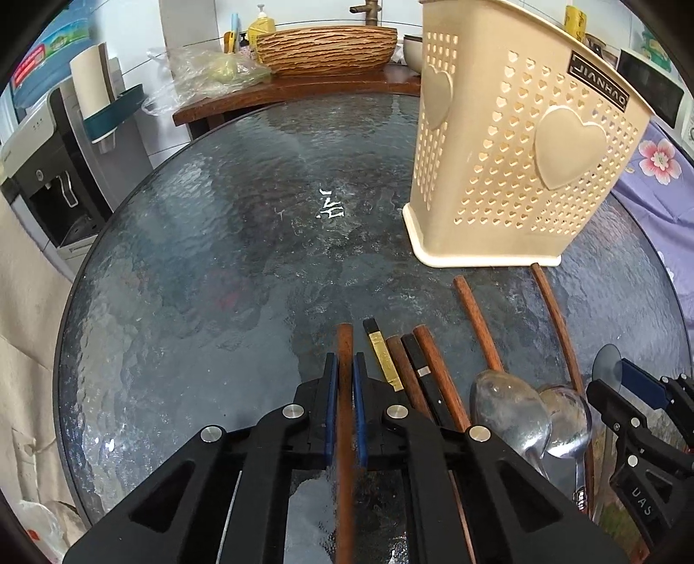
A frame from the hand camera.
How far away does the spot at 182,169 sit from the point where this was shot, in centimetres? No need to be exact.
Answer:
It's 25 centimetres away.
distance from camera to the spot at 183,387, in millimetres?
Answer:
I'd say 123 millimetres.
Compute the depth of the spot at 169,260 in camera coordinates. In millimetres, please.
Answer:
About 174 millimetres from the camera.
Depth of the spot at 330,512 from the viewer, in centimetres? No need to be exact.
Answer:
Around 9 centimetres.
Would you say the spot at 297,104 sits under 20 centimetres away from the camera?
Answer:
no
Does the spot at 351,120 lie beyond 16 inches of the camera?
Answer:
no
